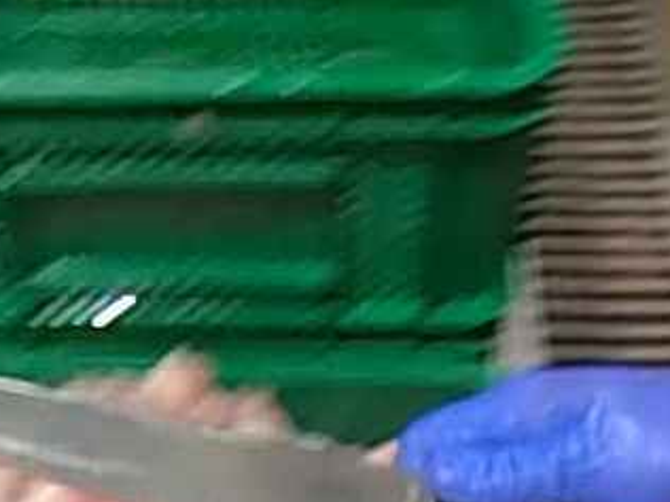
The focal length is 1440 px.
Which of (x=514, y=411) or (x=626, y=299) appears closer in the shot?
(x=514, y=411)

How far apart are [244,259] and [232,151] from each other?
0.117m

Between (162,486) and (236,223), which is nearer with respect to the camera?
(162,486)

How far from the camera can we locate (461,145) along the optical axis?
951 mm

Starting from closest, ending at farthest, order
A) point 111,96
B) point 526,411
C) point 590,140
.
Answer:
point 526,411 → point 111,96 → point 590,140

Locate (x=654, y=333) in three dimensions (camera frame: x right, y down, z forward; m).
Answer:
(0.420, 0.109, 1.926)

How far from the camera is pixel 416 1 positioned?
1.347 meters

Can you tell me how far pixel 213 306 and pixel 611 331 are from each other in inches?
34.94

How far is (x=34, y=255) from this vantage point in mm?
1043

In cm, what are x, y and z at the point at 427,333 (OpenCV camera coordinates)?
(7.1, 6.4, 111.9)

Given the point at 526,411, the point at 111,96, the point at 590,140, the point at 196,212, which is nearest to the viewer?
the point at 526,411

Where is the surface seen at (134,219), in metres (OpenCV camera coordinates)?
(-0.141, -0.022, 1.002)

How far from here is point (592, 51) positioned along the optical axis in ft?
6.564

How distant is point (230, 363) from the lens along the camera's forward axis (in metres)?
1.048

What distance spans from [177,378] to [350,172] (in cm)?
20.5

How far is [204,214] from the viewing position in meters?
1.001

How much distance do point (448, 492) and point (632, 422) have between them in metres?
0.066

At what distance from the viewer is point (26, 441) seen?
501mm

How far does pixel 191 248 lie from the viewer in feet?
3.410

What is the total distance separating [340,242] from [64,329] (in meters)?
0.233

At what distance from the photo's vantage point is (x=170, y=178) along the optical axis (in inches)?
38.14

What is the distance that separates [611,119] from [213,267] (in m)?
0.972

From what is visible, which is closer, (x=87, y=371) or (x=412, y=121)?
(x=412, y=121)
